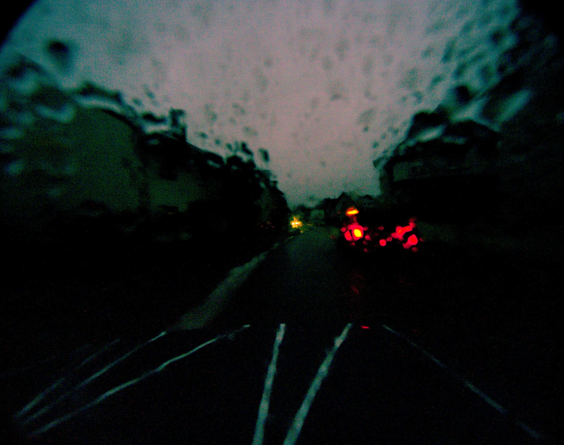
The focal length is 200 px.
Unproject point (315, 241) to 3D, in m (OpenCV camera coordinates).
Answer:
(2.77, 1.42, 16.94)

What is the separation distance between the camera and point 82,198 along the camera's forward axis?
9.69m

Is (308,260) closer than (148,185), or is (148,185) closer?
(308,260)

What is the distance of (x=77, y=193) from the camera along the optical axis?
31.8 ft

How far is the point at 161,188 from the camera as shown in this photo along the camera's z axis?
10.5m

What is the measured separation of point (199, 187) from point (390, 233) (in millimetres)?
12324

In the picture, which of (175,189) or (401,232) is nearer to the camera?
(401,232)

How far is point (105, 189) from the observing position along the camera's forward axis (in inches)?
370

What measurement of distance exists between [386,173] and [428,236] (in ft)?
53.0

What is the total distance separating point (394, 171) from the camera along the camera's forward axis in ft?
80.7

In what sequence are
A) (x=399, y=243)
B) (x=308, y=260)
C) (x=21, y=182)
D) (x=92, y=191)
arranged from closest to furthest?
1. (x=399, y=243)
2. (x=308, y=260)
3. (x=92, y=191)
4. (x=21, y=182)

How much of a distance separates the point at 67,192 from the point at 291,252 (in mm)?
11603

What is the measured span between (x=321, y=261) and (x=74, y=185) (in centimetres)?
1244

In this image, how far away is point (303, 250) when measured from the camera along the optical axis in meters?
12.2

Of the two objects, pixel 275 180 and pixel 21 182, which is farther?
pixel 275 180

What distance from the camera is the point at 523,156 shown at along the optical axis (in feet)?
30.1

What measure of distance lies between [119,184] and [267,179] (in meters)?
27.9

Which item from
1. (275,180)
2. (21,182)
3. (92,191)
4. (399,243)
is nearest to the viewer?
(399,243)

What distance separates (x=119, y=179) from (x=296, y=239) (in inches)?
524

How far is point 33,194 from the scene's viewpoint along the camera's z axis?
10.1 meters

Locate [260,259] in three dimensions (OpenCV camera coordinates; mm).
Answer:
(-1008, 1567, 8851)

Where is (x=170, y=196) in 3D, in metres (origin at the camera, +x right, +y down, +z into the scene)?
(-6.34, -1.59, 11.20)

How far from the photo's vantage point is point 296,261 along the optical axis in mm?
8838
